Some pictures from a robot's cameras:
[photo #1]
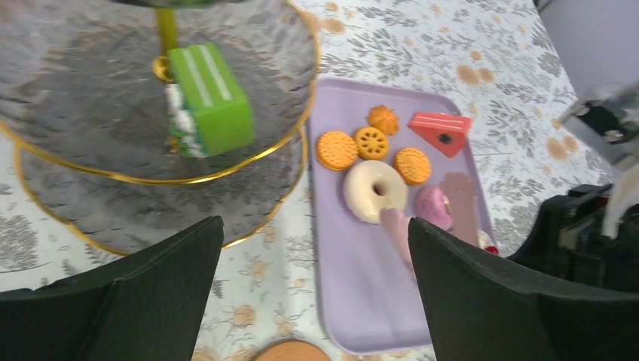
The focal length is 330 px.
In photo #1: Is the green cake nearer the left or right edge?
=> left
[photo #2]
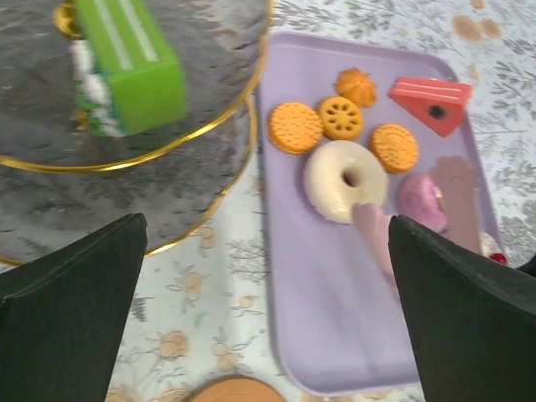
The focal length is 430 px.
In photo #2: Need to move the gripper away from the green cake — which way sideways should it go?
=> right
